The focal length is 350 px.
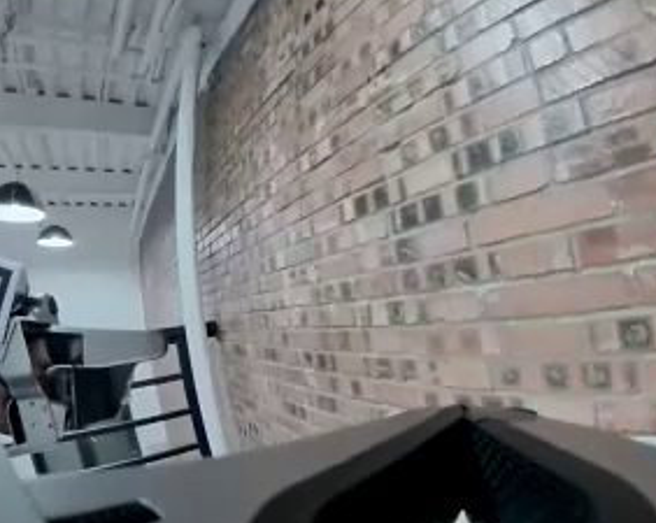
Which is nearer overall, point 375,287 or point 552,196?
point 552,196

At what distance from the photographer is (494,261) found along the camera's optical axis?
0.506m

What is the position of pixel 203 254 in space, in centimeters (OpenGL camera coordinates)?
(-71.0, 3.4, -210.5)

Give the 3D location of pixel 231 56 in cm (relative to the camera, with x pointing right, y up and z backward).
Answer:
(-54.0, 99.3, -168.4)

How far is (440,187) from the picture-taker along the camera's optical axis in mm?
591

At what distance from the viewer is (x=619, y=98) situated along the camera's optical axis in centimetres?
31.0

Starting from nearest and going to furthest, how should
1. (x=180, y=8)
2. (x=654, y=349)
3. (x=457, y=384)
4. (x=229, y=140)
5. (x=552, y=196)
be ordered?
(x=654, y=349)
(x=552, y=196)
(x=457, y=384)
(x=229, y=140)
(x=180, y=8)

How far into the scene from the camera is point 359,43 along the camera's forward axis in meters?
0.783

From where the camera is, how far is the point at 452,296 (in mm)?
586

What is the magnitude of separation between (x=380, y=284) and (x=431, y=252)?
16.6cm

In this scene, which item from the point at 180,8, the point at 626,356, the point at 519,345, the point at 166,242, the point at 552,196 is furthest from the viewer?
the point at 166,242

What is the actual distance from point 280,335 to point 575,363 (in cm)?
97.4

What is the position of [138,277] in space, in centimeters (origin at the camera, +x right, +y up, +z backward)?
(-276.0, -25.6, -527.1)

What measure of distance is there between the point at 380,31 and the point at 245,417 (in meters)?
1.698

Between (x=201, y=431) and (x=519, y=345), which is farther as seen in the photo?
(x=201, y=431)

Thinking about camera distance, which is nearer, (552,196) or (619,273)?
(619,273)

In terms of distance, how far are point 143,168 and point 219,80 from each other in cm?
224.5

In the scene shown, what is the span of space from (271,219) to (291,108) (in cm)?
37.1

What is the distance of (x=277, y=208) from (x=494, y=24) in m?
0.858

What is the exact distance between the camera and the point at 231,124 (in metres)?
1.621

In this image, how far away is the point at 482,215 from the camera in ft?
1.700

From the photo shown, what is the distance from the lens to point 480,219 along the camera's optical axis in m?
0.522

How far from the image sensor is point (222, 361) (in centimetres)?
195.5
